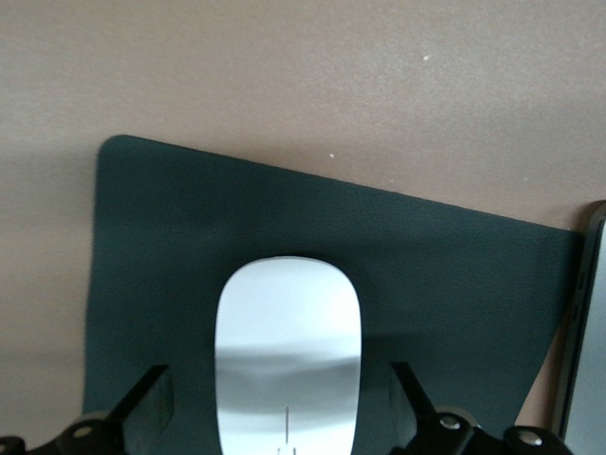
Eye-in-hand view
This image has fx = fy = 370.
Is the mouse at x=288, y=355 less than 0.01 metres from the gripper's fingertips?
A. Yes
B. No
B
